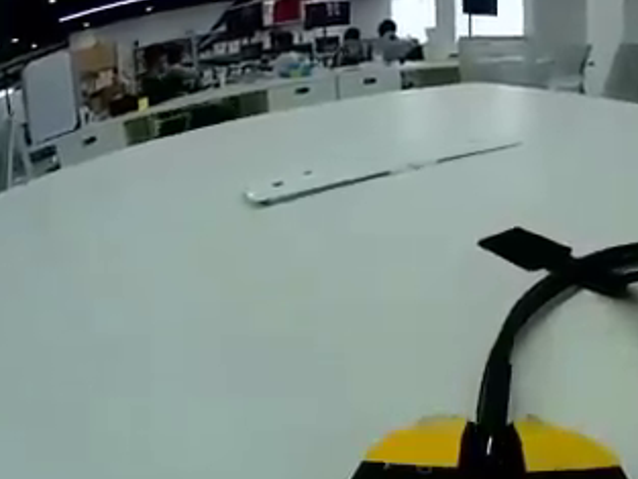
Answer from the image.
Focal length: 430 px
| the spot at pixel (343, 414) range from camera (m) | 0.14 |
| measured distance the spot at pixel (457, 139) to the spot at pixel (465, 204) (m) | 0.20 |
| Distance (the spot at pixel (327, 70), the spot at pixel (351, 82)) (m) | 0.16 |
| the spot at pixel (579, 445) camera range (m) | 0.07 |
